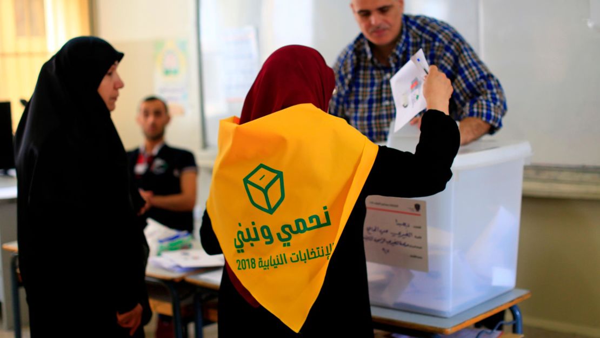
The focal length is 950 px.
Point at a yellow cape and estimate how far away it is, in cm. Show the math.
Position in the image: (286, 201)
Edge pixels: (268, 309), (304, 104)
Size in pixels = sqrt((304 - 268)**2 + (309 - 104)**2) = 208 px
True size ~ 58.7 cm
Depth = focal length * true size / size in pixels = 950 * 58.7 / 208 = 268.1 cm
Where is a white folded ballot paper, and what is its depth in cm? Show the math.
Position in the image: (409, 89)
Edge pixels: (397, 131), (419, 49)
Size in pixels = sqrt((419 - 397)**2 + (131 - 49)**2) = 85 px
True size ~ 27.4 cm
Depth = focal length * true size / size in pixels = 950 * 27.4 / 85 = 306.2 cm
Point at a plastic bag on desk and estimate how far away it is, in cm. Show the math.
Position in the image: (165, 238)
Edge pixels: (144, 233), (191, 243)
Size in pixels = sqrt((191 - 144)**2 + (243 - 233)**2) = 48 px
True size ~ 22.5 cm
Depth = focal length * true size / size in pixels = 950 * 22.5 / 48 = 445.3 cm
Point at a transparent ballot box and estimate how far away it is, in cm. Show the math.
Position in the image: (452, 234)
Edge pixels: (397, 306), (522, 143)
Size in pixels = sqrt((522 - 397)**2 + (306 - 143)**2) = 205 px
True size ~ 69.6 cm
Depth = focal length * true size / size in pixels = 950 * 69.6 / 205 = 322.5 cm
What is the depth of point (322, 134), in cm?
262.6
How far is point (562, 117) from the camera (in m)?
4.612
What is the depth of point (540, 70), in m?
4.676
